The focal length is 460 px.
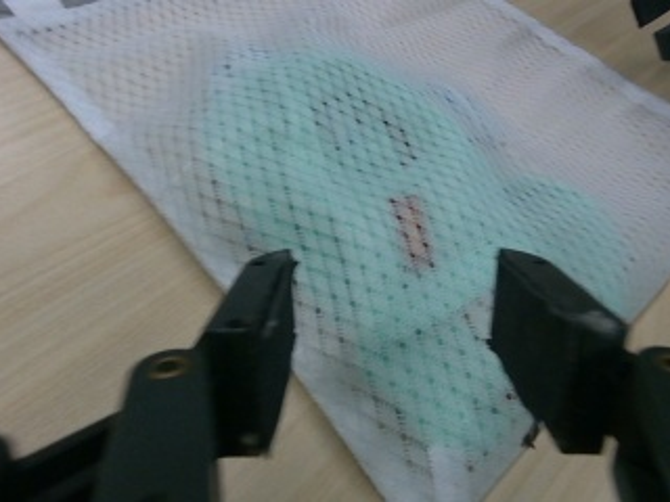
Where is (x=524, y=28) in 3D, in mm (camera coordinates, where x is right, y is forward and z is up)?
(135, 315, 159)

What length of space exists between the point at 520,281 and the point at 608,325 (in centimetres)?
2.0

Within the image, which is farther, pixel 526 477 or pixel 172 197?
pixel 172 197

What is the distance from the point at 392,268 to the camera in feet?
0.59

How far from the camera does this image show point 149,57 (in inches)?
9.30

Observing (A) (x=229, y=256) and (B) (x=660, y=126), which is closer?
(A) (x=229, y=256)

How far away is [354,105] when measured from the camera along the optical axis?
0.707ft

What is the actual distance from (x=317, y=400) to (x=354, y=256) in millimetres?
56

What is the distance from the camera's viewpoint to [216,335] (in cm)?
7.1

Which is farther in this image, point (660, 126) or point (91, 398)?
point (660, 126)

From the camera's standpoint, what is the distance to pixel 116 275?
0.17 metres

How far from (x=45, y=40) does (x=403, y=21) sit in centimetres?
20.2

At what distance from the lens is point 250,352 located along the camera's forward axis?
7.2cm

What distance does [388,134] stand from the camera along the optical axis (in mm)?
215

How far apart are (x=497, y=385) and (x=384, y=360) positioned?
0.04 meters

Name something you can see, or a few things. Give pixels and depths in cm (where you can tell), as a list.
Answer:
- mesh [356,134]
- green garment [336,166]: 19.9 cm

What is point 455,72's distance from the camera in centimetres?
26.8

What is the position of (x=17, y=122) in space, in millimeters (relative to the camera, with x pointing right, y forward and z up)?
(-138, 205, 56)
